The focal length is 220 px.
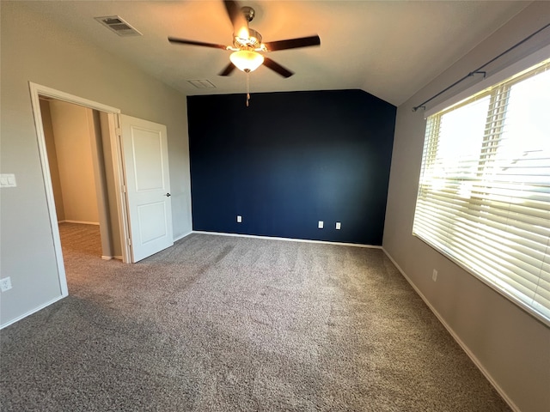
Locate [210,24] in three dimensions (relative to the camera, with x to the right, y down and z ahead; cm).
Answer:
(-59, -168, 203)

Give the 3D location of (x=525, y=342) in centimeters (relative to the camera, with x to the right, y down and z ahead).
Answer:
(144, 78, 127)

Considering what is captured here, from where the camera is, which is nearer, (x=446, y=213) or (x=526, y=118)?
(x=526, y=118)

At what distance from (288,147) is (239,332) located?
306cm

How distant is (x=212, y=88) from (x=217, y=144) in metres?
0.95

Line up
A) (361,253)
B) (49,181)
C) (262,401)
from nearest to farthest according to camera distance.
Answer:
(262,401) < (49,181) < (361,253)

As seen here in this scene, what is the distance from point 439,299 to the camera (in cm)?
211

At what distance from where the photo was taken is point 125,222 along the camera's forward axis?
3.00m

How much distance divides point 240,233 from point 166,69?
2.93 metres

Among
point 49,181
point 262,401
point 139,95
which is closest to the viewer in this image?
point 262,401

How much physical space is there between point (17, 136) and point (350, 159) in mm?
3986

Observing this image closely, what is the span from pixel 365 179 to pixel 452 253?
2031 mm

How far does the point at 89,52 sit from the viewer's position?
2371 mm

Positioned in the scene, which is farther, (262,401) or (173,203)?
(173,203)

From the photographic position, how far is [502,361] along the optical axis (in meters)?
1.40

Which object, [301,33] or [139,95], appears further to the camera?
[139,95]

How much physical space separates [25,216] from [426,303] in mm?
3930

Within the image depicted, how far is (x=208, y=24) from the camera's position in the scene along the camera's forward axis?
6.67 feet

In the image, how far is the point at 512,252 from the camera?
4.62 feet

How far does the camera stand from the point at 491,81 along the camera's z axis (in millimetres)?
1577

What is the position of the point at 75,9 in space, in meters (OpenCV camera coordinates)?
(-1.69, -1.67, 1.86)

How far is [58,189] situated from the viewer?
5004 mm

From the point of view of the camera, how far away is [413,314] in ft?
7.00
